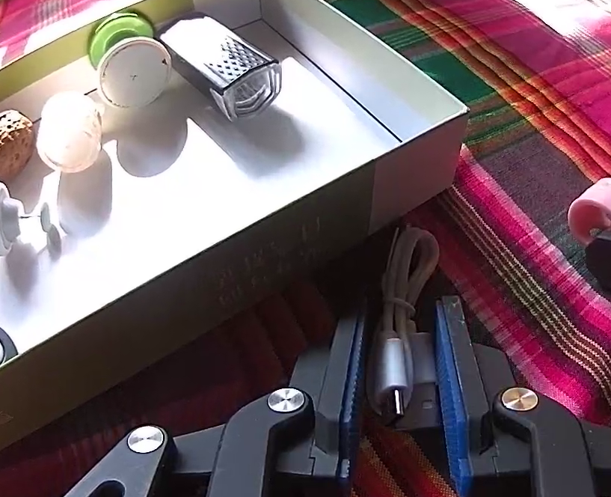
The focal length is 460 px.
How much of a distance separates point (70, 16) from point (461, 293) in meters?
0.303

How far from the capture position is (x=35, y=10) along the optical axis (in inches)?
10.80

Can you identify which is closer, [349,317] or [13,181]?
[349,317]

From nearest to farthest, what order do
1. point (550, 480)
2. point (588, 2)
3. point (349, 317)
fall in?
point (550, 480), point (349, 317), point (588, 2)

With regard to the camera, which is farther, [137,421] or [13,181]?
[13,181]

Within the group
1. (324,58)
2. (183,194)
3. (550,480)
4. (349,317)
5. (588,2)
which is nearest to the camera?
(550,480)

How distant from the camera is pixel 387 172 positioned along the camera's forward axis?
0.404ft

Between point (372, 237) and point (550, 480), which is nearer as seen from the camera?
point (550, 480)

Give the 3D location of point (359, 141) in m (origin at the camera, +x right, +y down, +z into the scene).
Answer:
(0.020, -0.040, 0.169)

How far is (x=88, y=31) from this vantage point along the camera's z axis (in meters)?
0.179

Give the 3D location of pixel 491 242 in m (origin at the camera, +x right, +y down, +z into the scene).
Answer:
(0.061, -0.001, 0.143)

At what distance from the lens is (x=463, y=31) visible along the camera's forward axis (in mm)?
212

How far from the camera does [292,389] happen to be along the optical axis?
88mm

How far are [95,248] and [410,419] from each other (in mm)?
117

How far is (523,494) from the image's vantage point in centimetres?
6.5

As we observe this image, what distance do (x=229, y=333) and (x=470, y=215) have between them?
0.088 metres

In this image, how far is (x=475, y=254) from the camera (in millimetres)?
141

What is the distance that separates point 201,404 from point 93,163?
10.8 centimetres

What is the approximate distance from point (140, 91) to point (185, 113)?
0.077ft

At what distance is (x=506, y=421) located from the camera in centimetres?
7.3

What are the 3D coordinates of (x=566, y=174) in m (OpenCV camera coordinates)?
(0.100, -0.027, 0.155)

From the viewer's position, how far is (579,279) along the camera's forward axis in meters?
0.131
